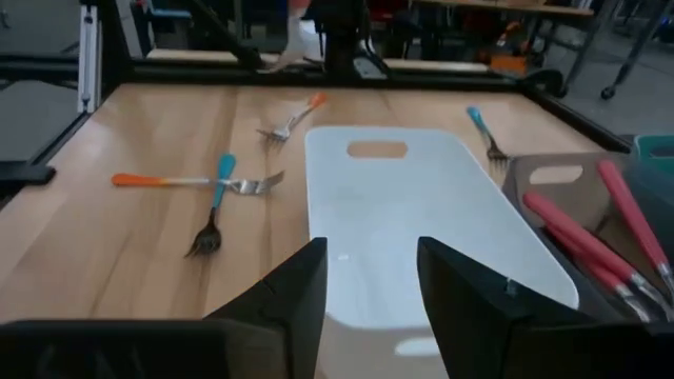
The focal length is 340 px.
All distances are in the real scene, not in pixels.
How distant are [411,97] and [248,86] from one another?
28.0 centimetres

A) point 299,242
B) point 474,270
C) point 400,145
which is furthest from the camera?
point 400,145

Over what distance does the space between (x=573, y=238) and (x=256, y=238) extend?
0.883ft

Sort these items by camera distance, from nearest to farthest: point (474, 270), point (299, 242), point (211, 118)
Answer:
point (474, 270)
point (299, 242)
point (211, 118)

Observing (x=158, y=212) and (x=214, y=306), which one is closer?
(x=214, y=306)

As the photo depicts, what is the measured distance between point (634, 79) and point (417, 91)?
4.483 meters

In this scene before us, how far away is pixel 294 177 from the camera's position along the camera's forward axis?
14.69 inches

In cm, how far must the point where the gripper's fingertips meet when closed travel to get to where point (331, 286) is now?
16.0

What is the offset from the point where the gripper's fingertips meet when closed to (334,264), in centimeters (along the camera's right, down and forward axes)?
(-1.4, 4.2, 16.6)

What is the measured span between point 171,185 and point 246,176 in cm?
7.5

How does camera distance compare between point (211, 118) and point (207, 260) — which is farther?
point (211, 118)

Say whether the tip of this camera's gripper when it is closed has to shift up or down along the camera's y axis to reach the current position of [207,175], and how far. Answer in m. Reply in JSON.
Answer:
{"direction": "up", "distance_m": 0.034}

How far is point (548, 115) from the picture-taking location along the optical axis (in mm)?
594

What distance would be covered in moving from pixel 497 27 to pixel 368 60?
9.536ft

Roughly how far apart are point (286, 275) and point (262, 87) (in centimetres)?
54.1

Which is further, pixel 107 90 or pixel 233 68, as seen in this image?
pixel 233 68

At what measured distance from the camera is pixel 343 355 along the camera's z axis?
6.70 inches

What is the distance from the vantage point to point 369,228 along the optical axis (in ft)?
1.022

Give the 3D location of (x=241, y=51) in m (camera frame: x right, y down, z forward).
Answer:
(-0.155, -0.221, 0.540)

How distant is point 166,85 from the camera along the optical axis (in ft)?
1.774

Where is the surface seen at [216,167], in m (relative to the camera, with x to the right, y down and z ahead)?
(-0.134, -0.024, 0.374)

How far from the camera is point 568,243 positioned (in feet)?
0.971

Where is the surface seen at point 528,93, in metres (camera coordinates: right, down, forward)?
(0.367, -0.188, 0.658)

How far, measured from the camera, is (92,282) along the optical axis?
0.801 feet

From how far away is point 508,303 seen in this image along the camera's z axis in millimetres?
63

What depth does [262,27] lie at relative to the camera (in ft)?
9.472

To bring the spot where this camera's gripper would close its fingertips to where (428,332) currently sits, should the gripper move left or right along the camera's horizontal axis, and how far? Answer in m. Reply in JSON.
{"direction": "right", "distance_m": 0.030}
